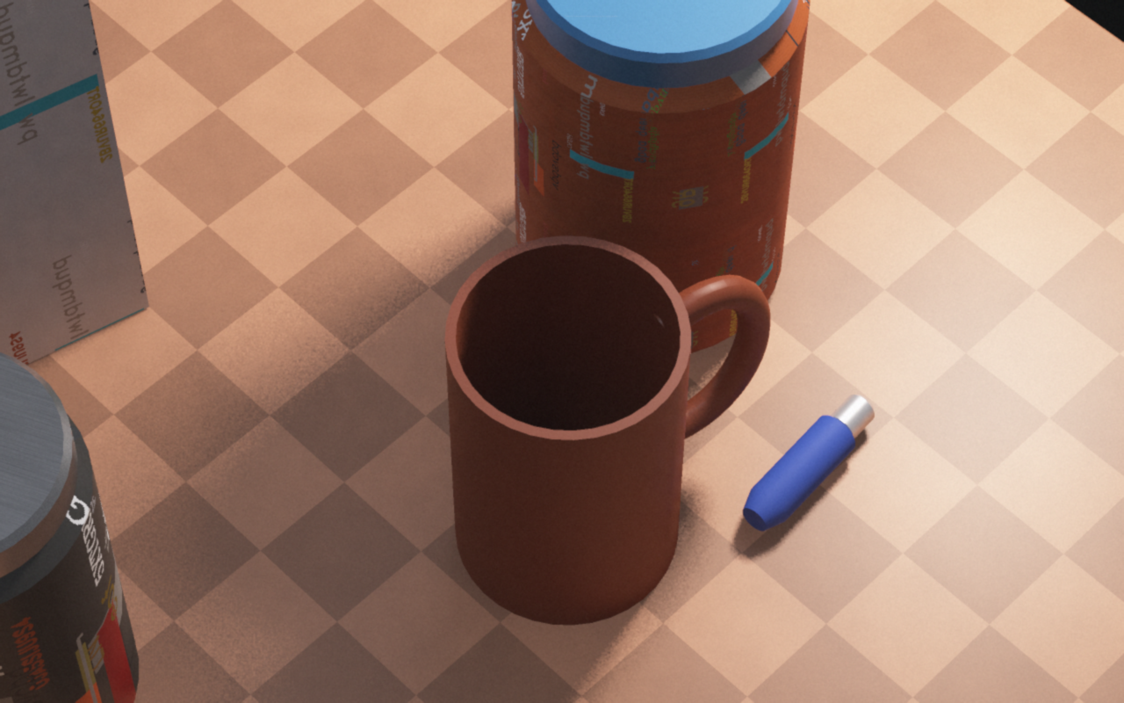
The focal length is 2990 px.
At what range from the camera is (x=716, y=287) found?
0.86 m

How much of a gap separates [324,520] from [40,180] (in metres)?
0.14

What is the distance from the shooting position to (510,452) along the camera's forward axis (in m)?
0.82

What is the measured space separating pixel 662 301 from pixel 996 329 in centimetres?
15.9

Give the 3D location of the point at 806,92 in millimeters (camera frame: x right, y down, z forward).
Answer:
(83, -88, 1014)

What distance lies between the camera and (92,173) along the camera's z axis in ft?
2.94

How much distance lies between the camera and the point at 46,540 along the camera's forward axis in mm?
777

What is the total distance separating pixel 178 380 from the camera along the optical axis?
3.112ft

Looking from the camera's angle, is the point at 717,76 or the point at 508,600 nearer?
the point at 717,76

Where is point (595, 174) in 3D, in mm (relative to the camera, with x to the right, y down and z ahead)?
(10, -52, 874)

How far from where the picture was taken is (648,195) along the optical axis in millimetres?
876

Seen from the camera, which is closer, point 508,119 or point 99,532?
point 99,532

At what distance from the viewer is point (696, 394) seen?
0.91 meters

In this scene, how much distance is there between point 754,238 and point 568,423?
8.2 cm

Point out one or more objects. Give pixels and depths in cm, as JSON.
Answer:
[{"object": "plug", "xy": [807, 464], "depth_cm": 91.5}]

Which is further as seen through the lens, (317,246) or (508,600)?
(317,246)

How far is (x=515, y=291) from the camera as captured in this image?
2.827 ft

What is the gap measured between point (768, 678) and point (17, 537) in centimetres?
24.2
